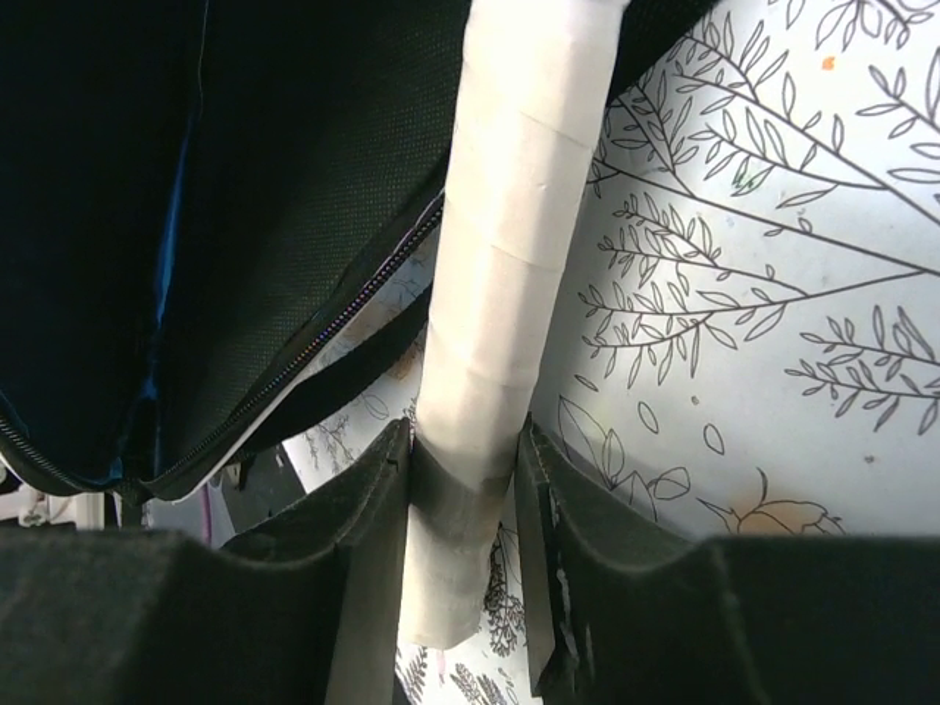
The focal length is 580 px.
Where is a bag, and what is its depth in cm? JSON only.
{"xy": [223, 169], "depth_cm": 19.3}
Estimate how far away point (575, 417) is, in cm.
14.1
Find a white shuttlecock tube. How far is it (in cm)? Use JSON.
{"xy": [539, 58], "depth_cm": 9.7}
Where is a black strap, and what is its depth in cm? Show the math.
Pixel: (317, 397)
Endpoints: (330, 366), (353, 397)
Size in the image = √((353 − 330)² + (397 − 366)²) = 39 px
Real size ≈ 1.3 cm
Depth = focal length × real size ÷ size in the image = 580 × 1.3 ÷ 39 = 19.3 cm
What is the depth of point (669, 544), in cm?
7.3
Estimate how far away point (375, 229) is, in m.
0.138
